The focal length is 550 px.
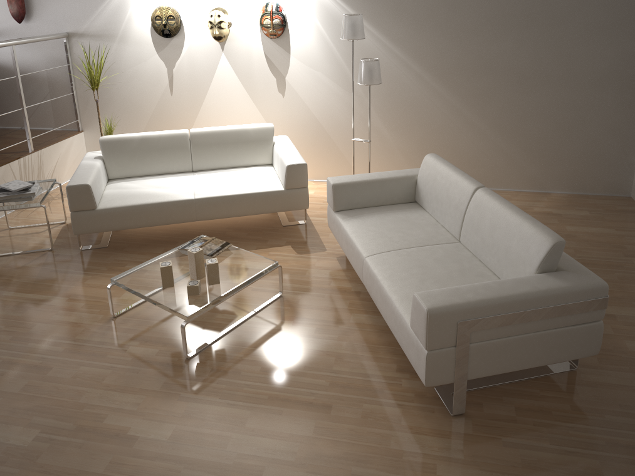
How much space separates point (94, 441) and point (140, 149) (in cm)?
257

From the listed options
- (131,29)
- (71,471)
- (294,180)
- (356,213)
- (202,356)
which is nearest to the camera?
(71,471)

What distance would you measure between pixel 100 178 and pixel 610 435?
3660mm

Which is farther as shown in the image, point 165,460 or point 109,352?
point 109,352

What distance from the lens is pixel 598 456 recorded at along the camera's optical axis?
8.04ft

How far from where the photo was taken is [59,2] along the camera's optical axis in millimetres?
5270

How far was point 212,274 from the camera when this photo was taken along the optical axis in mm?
3236

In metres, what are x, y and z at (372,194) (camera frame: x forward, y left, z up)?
(3.87, -0.39, 0.31)

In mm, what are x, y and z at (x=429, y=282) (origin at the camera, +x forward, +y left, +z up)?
(2940, -583, -225)

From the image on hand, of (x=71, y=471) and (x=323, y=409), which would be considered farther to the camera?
(x=323, y=409)

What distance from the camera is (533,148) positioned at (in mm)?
4951

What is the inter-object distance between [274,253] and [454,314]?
6.42 ft

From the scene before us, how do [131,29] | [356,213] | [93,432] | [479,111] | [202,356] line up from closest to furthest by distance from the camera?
[93,432]
[202,356]
[356,213]
[479,111]
[131,29]

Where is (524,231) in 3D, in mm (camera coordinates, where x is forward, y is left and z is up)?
(2771, -1032, 35)

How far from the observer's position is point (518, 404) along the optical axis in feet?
8.94

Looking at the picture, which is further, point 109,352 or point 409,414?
point 109,352

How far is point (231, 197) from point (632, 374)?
2.77 meters

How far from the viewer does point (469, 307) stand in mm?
2430

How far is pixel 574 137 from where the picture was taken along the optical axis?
190 inches

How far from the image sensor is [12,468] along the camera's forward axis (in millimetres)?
2470

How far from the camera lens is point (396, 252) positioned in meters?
3.25

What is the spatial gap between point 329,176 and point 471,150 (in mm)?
1401

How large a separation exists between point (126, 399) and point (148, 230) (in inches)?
78.9
